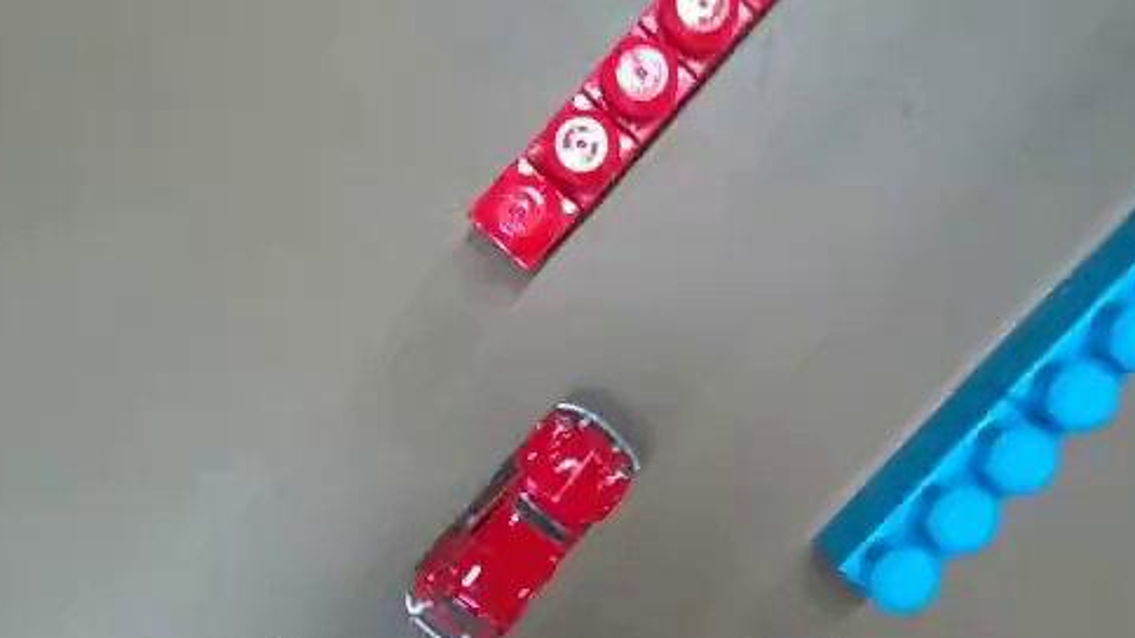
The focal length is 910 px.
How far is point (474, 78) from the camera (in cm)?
36.1
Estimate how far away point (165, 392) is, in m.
0.38
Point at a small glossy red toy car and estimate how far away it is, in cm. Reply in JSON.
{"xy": [568, 472], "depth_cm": 35.8}
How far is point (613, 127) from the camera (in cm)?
32.0
